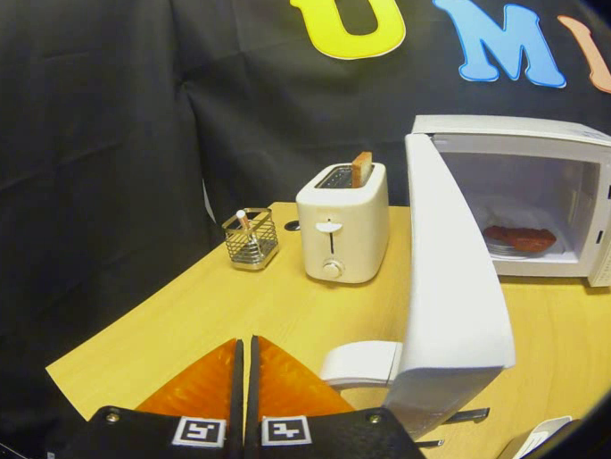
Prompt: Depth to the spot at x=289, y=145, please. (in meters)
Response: That's 0.832 m.

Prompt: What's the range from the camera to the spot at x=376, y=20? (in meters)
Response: Approximately 0.571 m.

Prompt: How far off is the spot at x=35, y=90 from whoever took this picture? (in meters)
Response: It's roughly 0.404 m from the lens.

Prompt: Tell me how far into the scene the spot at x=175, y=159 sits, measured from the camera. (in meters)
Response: It's about 0.833 m away.

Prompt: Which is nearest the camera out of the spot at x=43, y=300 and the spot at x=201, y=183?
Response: the spot at x=43, y=300

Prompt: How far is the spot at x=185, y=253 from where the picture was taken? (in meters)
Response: It's 0.918 m away.

